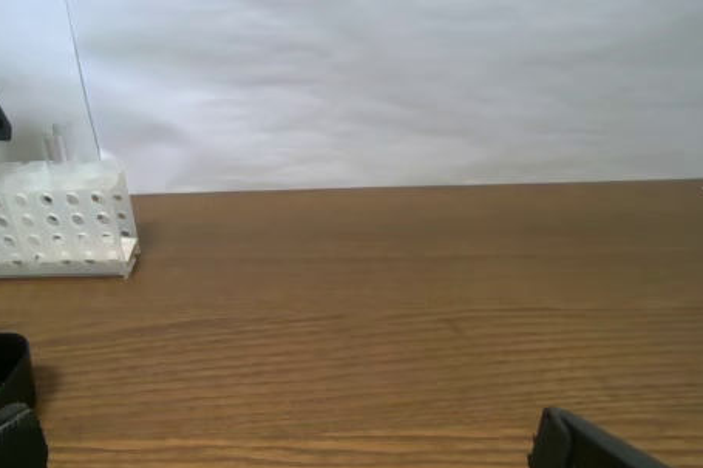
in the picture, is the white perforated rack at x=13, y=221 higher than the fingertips Yes.
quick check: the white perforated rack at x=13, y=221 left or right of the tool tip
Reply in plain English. For the white perforated rack, it's left.
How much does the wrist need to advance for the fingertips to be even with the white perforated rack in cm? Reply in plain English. Still 31.0 centimetres.
